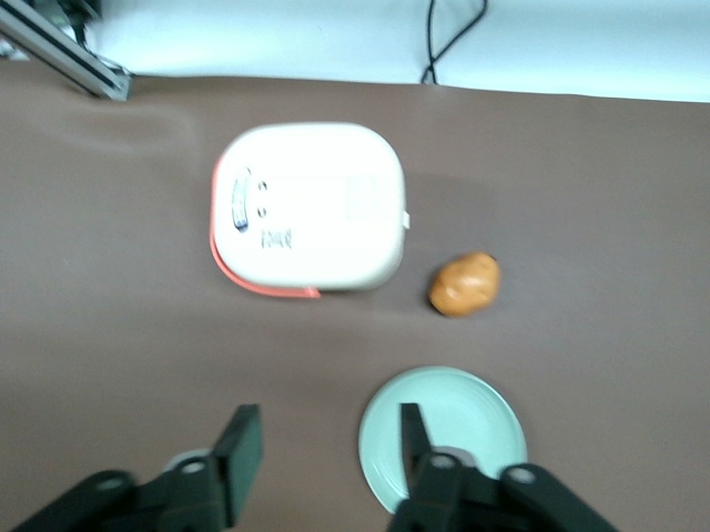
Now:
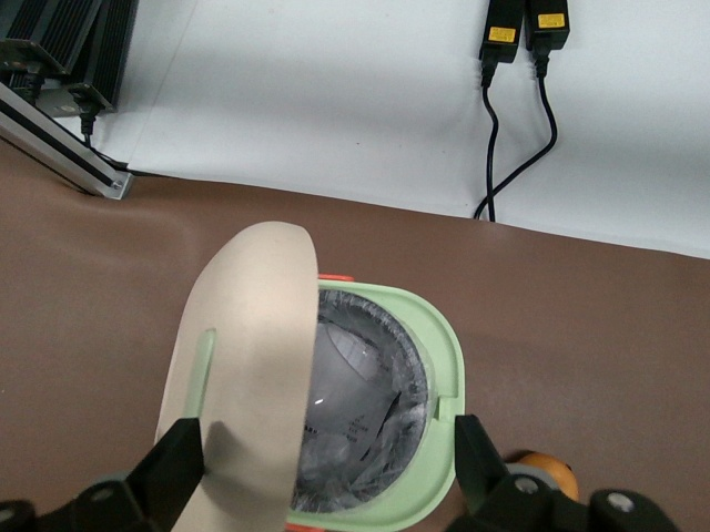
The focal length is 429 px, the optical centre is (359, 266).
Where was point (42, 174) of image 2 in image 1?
[51, 84]
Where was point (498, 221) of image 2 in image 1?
[440, 83]
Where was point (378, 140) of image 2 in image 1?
[336, 22]
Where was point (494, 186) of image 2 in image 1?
[435, 53]
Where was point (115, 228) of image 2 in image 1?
[125, 124]
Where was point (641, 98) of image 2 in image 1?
out of view
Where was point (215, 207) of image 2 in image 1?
[206, 97]
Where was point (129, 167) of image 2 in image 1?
[125, 71]
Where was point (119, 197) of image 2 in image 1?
[123, 98]
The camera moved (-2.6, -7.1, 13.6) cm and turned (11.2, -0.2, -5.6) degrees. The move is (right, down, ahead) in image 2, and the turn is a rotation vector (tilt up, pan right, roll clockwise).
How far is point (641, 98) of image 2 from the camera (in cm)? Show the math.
Same point in image 1: out of view, so can't triangulate
Estimated depth ≈ 51.1 cm
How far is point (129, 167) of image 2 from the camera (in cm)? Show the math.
Same point in image 1: (125, 71)
Lens distortion: small
Without the rotation = (125, 71) rotated by (-11.2, 0.2, 5.6) degrees = (158, 145)
Parallax in x = 158 − 129 = 29 px
Pixels from centre = 158 − 359 = -201 px
Depth = (focal length × move right − pixels from centre × move ahead) / parallax = (429 × (-2.6) − (-201) × 13.6) / 29 = (-1115.4 − (-2733.6)) / 29 = 1618.2 / 29 = 55.8 cm
